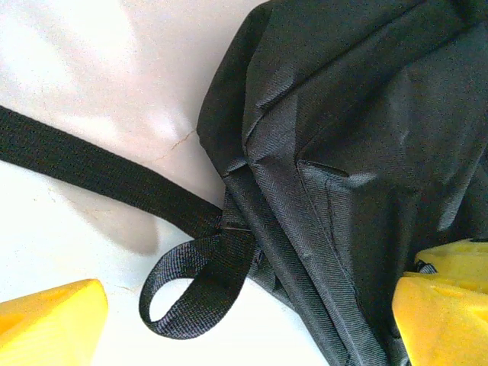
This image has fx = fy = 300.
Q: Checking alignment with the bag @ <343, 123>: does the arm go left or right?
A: right
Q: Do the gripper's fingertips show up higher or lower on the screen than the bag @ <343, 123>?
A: lower
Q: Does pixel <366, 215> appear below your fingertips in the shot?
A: no
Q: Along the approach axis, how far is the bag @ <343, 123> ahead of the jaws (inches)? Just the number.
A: 4.3
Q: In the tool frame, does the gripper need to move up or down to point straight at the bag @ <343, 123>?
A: up
